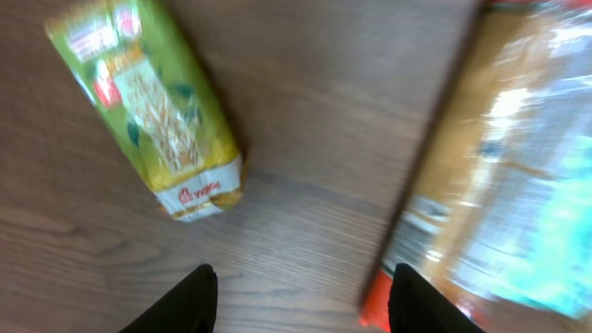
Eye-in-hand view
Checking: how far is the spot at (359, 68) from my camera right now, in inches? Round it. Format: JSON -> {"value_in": 8}
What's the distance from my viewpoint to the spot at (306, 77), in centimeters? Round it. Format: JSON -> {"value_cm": 22}
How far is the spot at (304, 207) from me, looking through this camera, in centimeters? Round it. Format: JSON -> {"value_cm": 25}
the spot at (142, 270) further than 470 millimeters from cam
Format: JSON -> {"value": false}
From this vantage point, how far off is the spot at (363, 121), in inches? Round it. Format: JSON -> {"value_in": 9}
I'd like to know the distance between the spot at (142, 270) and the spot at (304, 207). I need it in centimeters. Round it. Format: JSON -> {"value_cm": 14}
